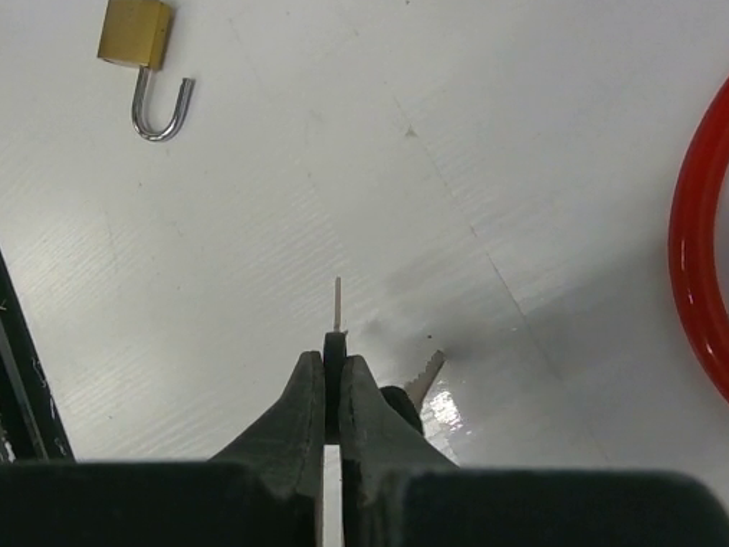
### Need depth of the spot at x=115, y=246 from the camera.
0.285 m

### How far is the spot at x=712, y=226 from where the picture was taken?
0.180 m

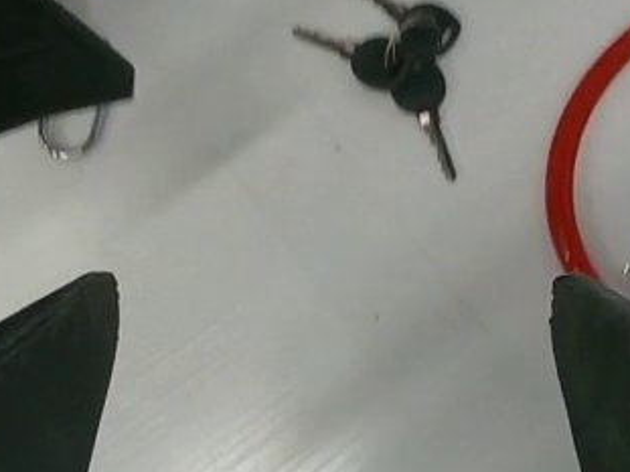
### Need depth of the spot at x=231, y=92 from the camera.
0.384 m

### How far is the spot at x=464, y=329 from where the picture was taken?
0.351 m

